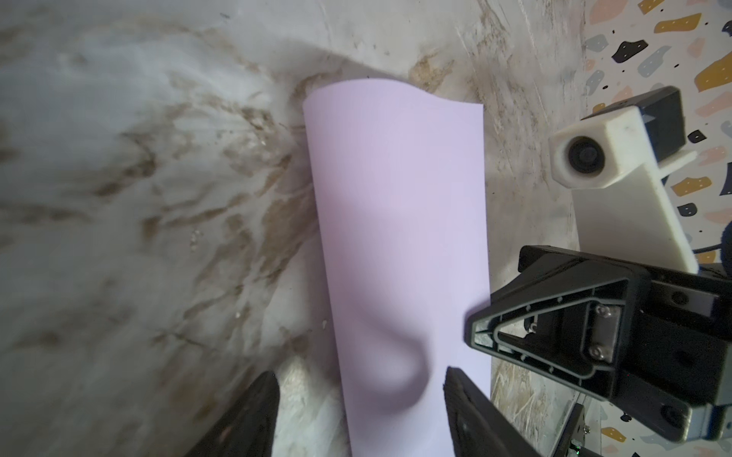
Does the direction the gripper faces take it within 4 cm of the lilac paper sheet at pixel (395, 141)? no
How far forward until the jaws are level with the lilac paper sheet at pixel (395, 141)? 4.6 cm
